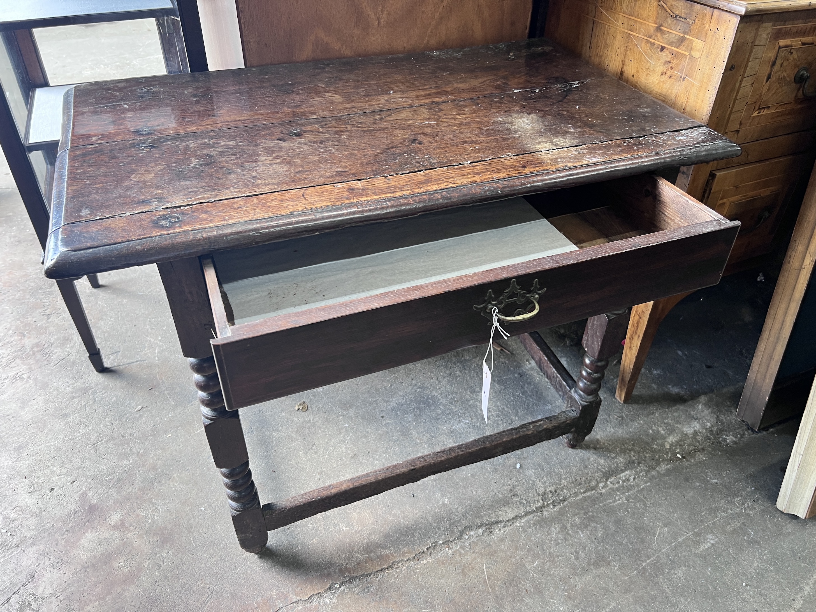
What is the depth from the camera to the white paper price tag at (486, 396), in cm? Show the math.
Edges: (486, 364), (485, 422)
Actual size across the view ≈ 10.0 cm
Apparent size = √((486 − 485)² + (422 − 364)²) = 58 px
Focal length ≈ 620 px
Distance = focal length × actual size / apparent size = 620 × 10.0 / 58 = 106.9 cm
